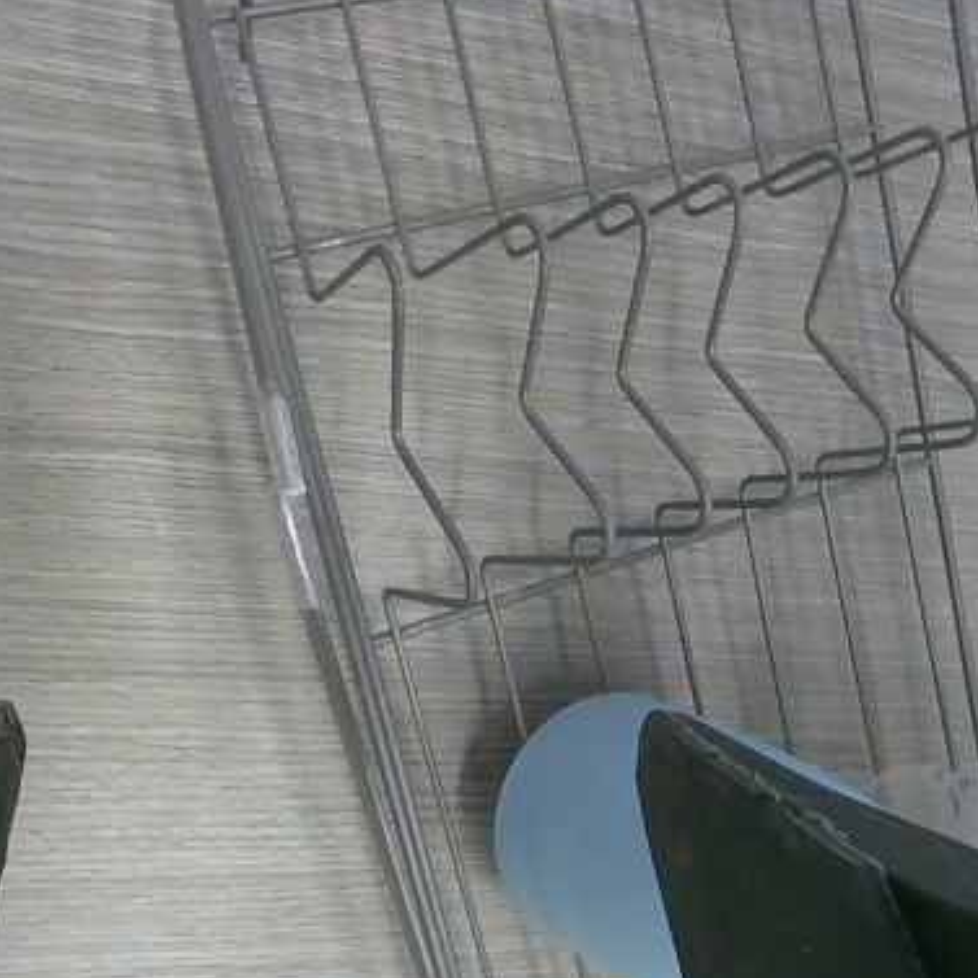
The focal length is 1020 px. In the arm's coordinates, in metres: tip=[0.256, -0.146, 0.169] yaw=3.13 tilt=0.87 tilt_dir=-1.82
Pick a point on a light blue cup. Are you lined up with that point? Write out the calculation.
Light blue cup: pixel (572, 839)
Going straight down, the gripper lands at: (200, 646)
Gap right in the picture ≈ 0.088 m
Gap up in the picture ≈ -0.047 m
Picture right, in the arm's axes = (cos(yaw), sin(yaw)) = (cos(3.13), sin(3.13)) = (-1.000, 0.012)
Picture up, in the arm's axes = (-sin(yaw), cos(yaw)) = (-0.012, -1.000)
Move = gap right × picture right + gap up × picture up = 0.088 × (-1.000, 0.012) + (-0.047) × (-0.012, -1.000) = (-0.087, 0.048) m
Target = tip + move = (0.256, -0.146) + (-0.087, 0.048) = (0.169, -0.098) m
Distance to move = √((-0.087)² + 0.048²) = 0.099 m
Lined up (within 0.02 m)? 0.099 ≥ 0.02, so no
